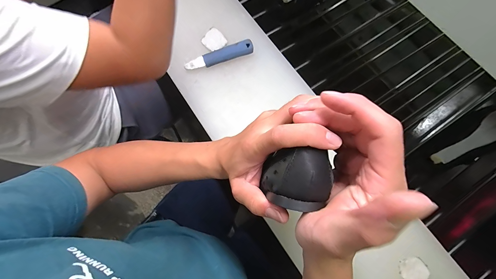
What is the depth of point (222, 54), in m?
0.513
